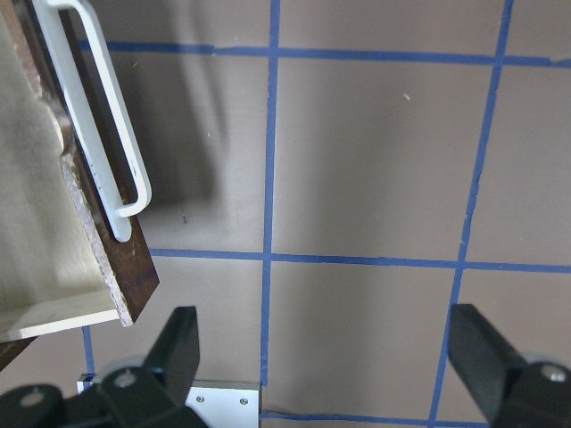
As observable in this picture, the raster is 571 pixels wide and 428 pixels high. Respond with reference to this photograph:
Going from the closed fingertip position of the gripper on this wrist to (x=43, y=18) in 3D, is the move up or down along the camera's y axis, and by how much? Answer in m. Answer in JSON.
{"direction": "up", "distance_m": 0.174}

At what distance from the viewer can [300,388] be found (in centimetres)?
57.5

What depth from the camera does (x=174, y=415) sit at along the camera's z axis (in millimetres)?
82

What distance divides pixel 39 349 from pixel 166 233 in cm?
25.5

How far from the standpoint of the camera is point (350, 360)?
56.1 centimetres

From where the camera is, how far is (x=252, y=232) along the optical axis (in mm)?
507

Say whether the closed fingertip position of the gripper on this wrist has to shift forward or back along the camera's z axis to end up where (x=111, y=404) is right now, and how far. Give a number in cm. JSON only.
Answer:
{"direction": "back", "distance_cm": 6.7}

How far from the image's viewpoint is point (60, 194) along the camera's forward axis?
1.215ft

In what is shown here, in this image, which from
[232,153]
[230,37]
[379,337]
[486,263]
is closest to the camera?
[230,37]

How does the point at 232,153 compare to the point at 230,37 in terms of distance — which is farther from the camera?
the point at 232,153

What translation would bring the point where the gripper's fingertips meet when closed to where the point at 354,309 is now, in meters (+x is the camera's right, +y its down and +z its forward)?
(0.068, 0.087, 0.378)

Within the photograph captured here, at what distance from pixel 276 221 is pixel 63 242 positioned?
22.5 centimetres

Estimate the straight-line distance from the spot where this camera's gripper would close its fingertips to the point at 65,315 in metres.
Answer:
0.290

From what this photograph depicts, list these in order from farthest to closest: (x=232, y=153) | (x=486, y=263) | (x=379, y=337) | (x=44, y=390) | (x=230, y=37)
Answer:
1. (x=379, y=337)
2. (x=486, y=263)
3. (x=232, y=153)
4. (x=230, y=37)
5. (x=44, y=390)

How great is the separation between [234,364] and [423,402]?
0.879 feet

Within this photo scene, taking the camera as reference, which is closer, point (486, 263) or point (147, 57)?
point (147, 57)

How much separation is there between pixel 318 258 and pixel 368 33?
0.261m

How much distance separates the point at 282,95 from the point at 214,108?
7.6 cm

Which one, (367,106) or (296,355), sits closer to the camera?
(367,106)

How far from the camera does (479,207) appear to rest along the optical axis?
0.494 m

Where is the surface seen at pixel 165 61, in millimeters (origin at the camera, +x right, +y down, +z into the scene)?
(-137, -163, 449)

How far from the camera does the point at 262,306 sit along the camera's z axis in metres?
0.537

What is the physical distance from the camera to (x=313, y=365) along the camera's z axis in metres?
0.564

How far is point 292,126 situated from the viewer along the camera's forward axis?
46.7 centimetres

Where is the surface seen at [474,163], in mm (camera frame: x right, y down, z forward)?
(208, -56, 478)

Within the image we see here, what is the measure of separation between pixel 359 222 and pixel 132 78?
11.93 inches

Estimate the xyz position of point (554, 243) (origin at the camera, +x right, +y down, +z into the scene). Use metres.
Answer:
(0.318, 0.038, 0.507)
